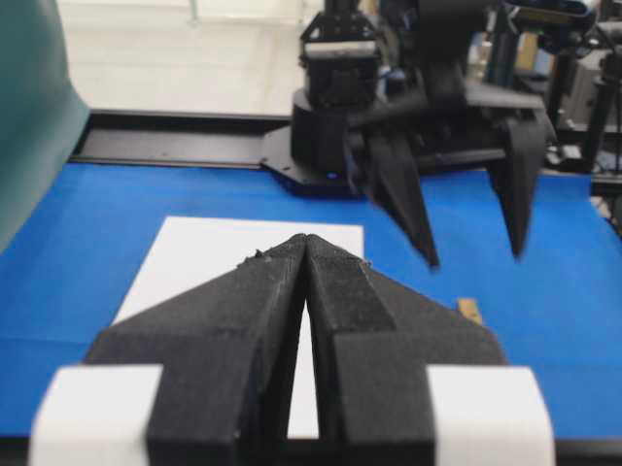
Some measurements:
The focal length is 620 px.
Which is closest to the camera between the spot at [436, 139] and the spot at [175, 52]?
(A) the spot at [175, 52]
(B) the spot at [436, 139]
(B) the spot at [436, 139]
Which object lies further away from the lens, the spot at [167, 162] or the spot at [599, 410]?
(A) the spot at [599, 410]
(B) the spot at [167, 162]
(B) the spot at [167, 162]
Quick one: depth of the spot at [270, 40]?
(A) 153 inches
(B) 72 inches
(A) 153 inches
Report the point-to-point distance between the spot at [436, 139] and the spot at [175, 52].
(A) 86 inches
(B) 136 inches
(B) 136 inches
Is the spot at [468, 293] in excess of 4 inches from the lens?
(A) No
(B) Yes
(B) Yes
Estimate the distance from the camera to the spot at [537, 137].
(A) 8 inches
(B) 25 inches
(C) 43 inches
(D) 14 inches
(D) 14 inches
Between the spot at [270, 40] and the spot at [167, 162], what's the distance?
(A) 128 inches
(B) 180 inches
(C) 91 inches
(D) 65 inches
(A) 128 inches
